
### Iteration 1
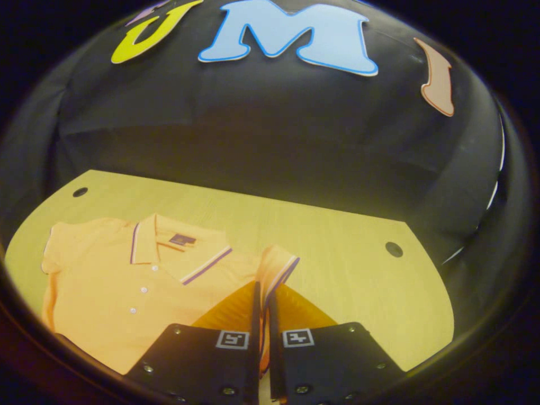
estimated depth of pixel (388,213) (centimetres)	43.1
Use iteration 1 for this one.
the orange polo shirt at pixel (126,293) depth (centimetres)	15.3

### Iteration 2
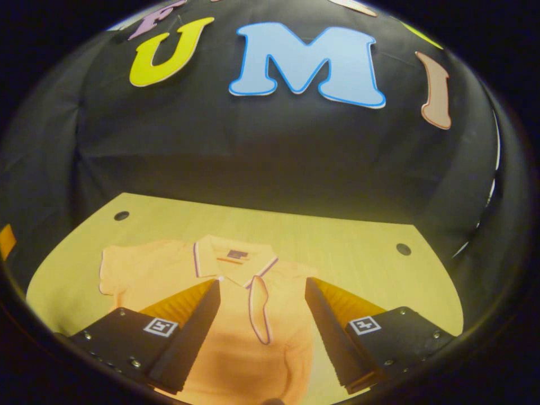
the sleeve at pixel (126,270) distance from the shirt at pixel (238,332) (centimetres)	26.4

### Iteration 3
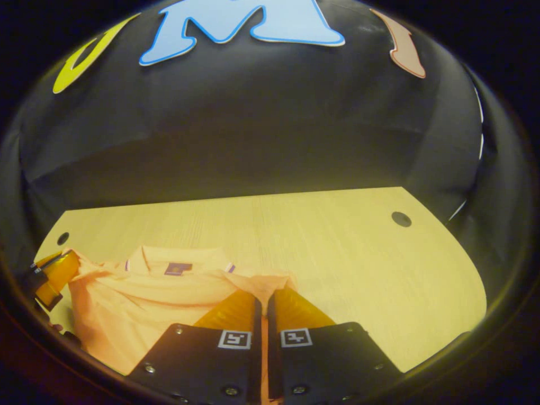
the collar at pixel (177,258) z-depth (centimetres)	23.0
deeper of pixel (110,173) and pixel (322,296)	pixel (110,173)
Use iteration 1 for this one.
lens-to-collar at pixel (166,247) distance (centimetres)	23.6

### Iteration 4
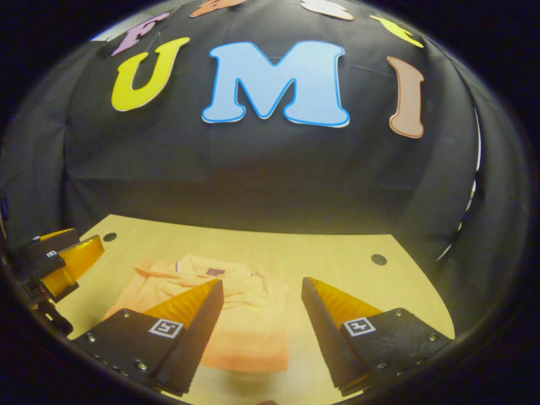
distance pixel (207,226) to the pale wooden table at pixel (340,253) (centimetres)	39.6
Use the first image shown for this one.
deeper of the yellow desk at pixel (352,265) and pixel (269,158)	pixel (269,158)
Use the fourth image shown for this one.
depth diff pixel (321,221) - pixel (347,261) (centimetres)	8.6
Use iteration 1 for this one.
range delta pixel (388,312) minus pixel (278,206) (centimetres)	-21.0
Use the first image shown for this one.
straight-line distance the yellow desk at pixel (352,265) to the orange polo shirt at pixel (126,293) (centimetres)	35.9
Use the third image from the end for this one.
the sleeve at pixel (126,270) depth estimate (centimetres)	25.6
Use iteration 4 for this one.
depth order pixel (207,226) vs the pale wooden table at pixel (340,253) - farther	pixel (207,226)
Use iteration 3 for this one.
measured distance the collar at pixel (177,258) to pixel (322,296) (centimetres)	21.2
